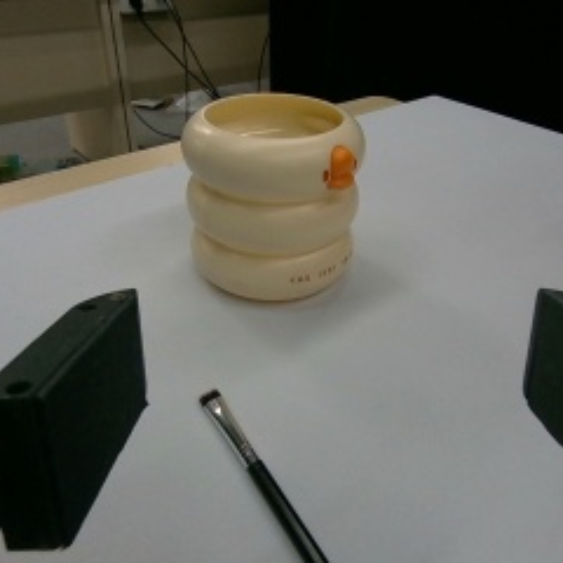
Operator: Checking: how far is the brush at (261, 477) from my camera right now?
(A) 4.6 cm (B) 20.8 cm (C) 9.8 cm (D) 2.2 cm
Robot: (B)
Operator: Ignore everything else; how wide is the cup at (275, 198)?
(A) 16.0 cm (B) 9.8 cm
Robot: (B)
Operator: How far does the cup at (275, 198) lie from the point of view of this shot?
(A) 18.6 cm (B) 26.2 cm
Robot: (B)
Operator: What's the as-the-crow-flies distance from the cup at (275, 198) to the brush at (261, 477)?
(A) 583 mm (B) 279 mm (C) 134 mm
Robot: (C)
